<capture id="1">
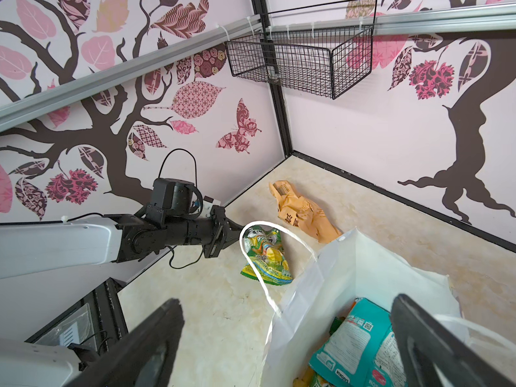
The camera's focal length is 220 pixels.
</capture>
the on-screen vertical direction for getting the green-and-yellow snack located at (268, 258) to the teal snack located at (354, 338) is down
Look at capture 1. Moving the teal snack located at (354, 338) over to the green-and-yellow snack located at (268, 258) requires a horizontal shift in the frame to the left.
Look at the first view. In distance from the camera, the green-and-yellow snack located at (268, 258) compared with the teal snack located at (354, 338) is farther.
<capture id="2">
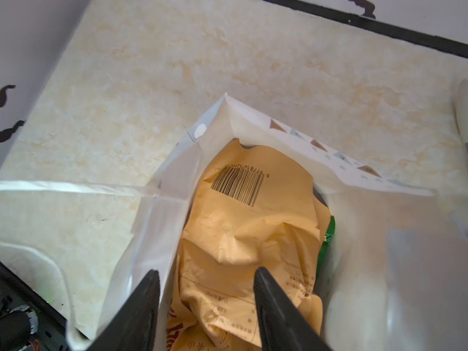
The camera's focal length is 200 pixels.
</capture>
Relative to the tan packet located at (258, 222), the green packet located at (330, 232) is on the right in the image.
